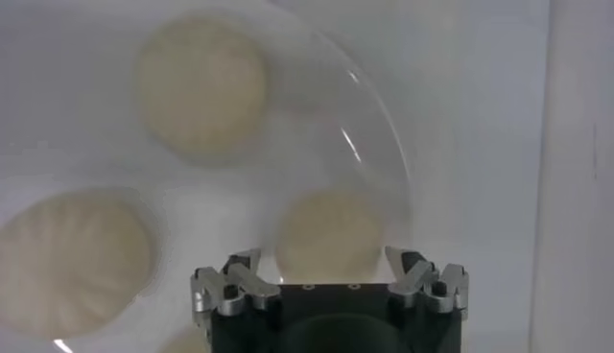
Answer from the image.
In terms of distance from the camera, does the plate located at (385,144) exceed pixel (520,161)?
no

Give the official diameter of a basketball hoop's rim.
18 inches (about 46 cm)

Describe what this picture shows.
A gripper is held over a plate with several round, pale buns or dumplings on it, on a white surface.

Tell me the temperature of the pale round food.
I can't tell its temperature from a photo.

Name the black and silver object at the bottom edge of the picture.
a robot gripper

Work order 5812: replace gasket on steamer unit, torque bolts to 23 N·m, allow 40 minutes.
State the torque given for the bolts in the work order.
The bolts are to be torqued to 23 N·m.

